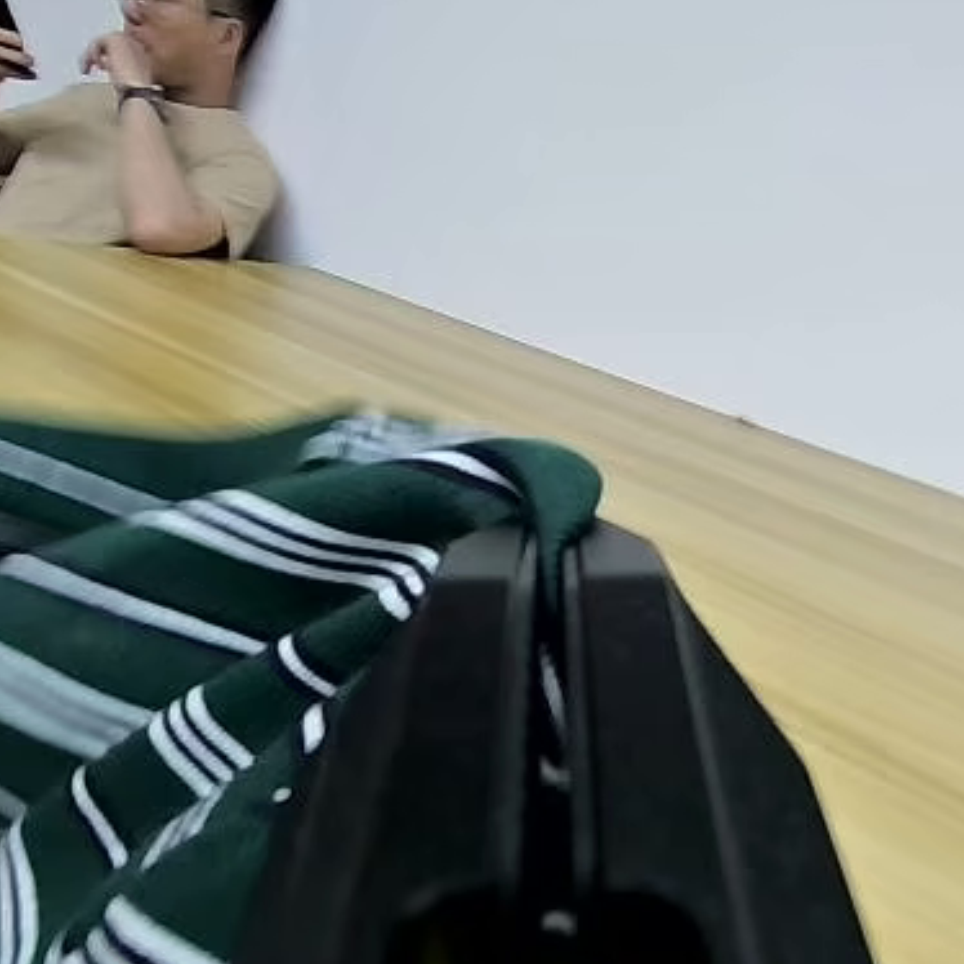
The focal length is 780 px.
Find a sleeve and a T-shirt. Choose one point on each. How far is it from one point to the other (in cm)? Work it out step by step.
Sleeve: at (238, 184), depth ≈ 102.6 cm
T-shirt: at (60, 194), depth ≈ 104.8 cm
Gap across the image ≈ 24.7 cm
Depth gap = 104.8 - 102.6 = 2.2 cm
Distance = sqrt(gap across the image^2 + depth gap^2) = sqrt(24.7^2 + 2.2^2) = 24.8 cm
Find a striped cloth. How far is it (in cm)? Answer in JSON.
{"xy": [45, 661], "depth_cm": 13.0}
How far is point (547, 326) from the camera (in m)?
0.89
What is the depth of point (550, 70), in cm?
84.2
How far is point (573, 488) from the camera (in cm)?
9.4
